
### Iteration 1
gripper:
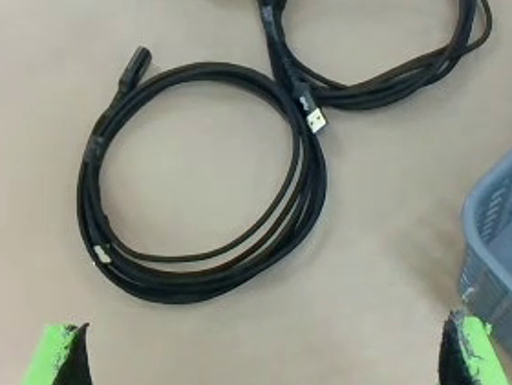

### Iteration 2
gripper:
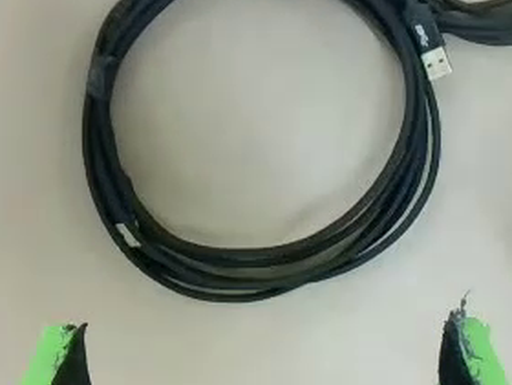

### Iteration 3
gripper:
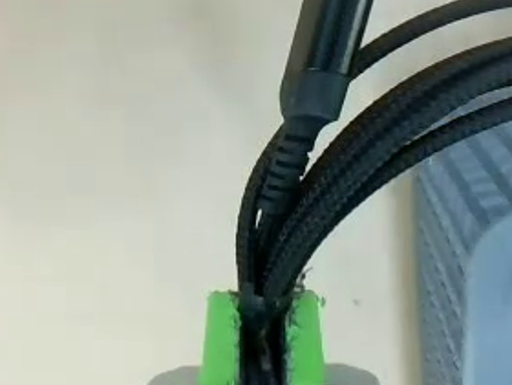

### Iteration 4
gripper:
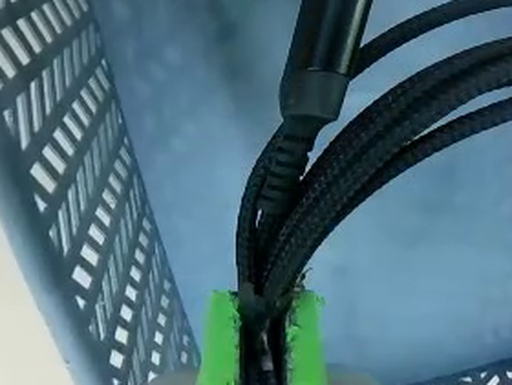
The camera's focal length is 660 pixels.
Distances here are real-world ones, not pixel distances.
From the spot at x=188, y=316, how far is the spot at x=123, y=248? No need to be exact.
10 cm

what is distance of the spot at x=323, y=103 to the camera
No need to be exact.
12 cm

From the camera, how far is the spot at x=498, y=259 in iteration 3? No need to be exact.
39 cm

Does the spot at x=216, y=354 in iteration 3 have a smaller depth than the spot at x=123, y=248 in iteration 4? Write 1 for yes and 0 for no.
1

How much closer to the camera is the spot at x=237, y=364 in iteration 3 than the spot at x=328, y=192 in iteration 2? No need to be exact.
18 cm

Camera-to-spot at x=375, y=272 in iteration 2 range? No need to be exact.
32 cm

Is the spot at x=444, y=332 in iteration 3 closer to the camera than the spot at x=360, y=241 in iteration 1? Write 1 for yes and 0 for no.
1

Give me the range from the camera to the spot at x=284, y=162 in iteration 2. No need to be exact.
31 cm

